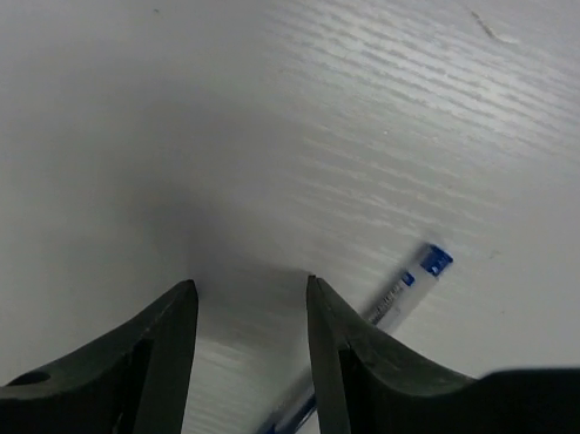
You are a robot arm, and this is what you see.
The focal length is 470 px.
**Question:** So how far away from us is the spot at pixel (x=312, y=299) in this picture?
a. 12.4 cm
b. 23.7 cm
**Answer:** a

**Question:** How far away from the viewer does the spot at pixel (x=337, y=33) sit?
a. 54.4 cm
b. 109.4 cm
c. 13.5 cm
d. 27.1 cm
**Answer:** c

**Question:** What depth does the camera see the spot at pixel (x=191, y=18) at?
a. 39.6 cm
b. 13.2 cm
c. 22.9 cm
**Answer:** b

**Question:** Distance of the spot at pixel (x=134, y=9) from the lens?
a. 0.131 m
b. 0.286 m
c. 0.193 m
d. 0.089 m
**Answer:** a

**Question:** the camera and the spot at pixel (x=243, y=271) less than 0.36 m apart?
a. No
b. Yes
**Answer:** b

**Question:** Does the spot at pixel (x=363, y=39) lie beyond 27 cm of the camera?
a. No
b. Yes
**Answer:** a

